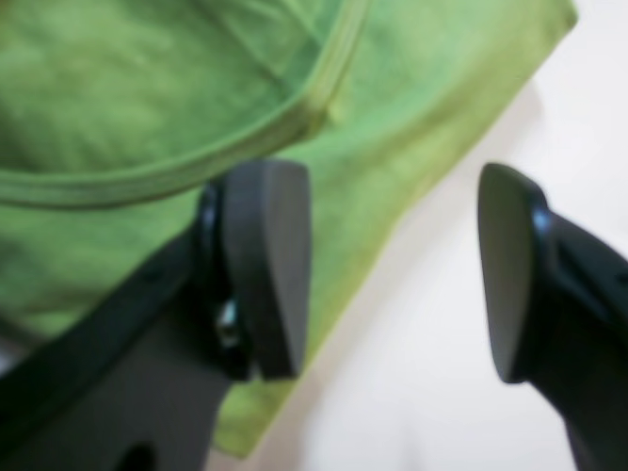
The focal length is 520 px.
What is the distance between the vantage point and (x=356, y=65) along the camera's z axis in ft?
0.551

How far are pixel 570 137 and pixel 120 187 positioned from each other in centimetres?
17.8

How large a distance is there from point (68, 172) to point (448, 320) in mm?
145

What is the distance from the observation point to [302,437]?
20.0 centimetres

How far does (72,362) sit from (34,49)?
134mm

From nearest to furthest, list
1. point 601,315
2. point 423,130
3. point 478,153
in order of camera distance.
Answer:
point 601,315
point 423,130
point 478,153

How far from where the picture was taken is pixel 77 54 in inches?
6.71

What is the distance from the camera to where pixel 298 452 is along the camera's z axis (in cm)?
20.0

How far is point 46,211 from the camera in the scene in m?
0.170

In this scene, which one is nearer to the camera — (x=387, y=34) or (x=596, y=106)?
(x=387, y=34)

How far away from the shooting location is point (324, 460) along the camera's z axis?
0.202m

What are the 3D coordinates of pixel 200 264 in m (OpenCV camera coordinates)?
(-0.018, 0.005, 0.088)

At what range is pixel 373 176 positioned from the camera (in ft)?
0.540

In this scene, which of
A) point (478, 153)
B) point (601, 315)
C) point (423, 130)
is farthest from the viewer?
point (478, 153)

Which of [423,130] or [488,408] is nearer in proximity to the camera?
[423,130]

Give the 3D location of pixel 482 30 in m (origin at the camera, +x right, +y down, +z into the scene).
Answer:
(0.055, -0.066, 0.161)

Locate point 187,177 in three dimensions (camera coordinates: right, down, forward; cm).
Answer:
(-3.8, -1.8, 16.8)

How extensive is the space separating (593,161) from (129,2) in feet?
0.623

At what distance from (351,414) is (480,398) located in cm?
5.6

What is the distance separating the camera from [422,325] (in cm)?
20.5

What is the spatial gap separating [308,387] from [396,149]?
0.097 metres

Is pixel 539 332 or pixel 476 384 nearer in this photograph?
pixel 539 332

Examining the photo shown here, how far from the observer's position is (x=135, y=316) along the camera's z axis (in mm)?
78
